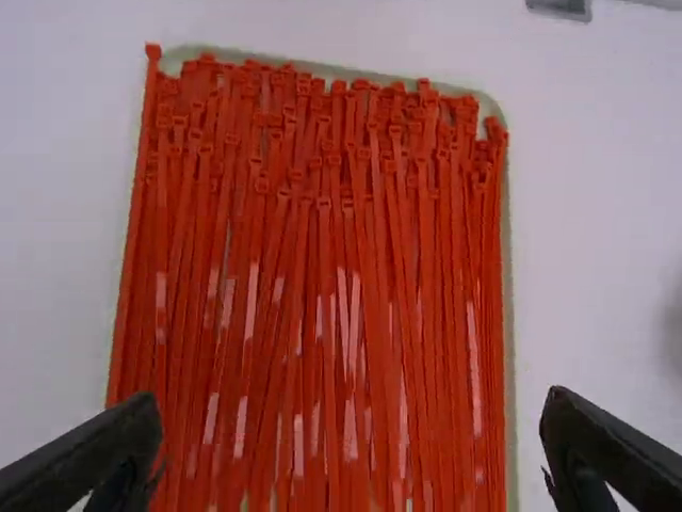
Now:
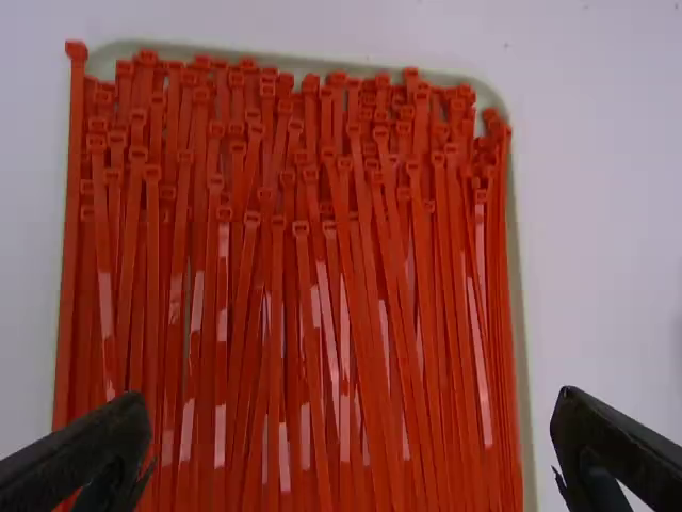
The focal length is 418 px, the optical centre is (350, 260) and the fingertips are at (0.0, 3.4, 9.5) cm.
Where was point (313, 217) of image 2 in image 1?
[334, 196]
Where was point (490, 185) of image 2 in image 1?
[488, 179]
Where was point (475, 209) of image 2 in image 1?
[474, 199]
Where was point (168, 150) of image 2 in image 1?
[219, 134]
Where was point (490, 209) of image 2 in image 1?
[487, 200]
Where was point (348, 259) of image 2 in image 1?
[363, 234]
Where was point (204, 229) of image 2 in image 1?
[243, 200]
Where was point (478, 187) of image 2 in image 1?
[477, 180]
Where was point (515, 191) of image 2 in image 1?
[509, 187]
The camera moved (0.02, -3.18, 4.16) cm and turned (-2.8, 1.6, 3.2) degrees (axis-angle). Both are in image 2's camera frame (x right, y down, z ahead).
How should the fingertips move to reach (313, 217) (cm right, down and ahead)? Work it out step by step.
Same point in image 1: (334, 196)
Lens distortion: small
Corrected for the turn = (334, 196) rotated by (2.8, -1.6, -3.2) degrees = (318, 176)
Parallax in y = 176 - 217 = -41 px
Pixels from centre = 176 - 260 = -84 px
Depth = (focal length · move down - pixels from centre · move ahead) / parallax = (418 · (-3.18) - (-84) · 4.16) / (-41) = (-1329.24 - (-349.44)) / (-41) = -979.8 / (-41) = 23.9 cm
Right of the camera = (x - centre x) · depth / focal length = (313 - 350) · 23.9 / 418 = -2.1 cm
Down from the camera = (y - centre y) · depth / focal length = (217 - 260) · 23.9 / 418 = -2.5 cm
Offset = (right, down, depth) - fingertips = (-2.1, -2.5, 23.9) - (0.0, 3.4, 9.5) = (-2.1, -5.9, 14.4) cm
Between the fingers? no
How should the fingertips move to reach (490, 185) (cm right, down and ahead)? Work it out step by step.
Same point in image 1: (488, 179)
Lens distortion: small
Corrected for the turn = (488, 179) rotated by (2.8, -1.6, -3.2) degrees = (471, 151)
Parallax in y = 151 - 185 = -34 px
Pixels from centre = 151 - 260 = -109 px
Depth = (focal length · move down - pixels from centre · move ahead) / parallax = (418 · (-3.18) - (-109) · 4.16) / (-34) = (-1329.24 - (-453.44)) / (-34) = -875.8 / (-34) = 25.8 cm
Right of the camera = (x - centre x) · depth / focal length = (490 - 350) · 25.8 / 418 = 8.6 cm
Down from the camera = (y - centre y) · depth / focal length = (185 - 260) · 25.8 / 418 = -4.6 cm
Offset = (right, down, depth) - fingertips = (8.6, -4.6, 25.8) - (0.0, 3.4, 9.5) = (8.6, -8.0, 16.3) cm
Between the fingers? no
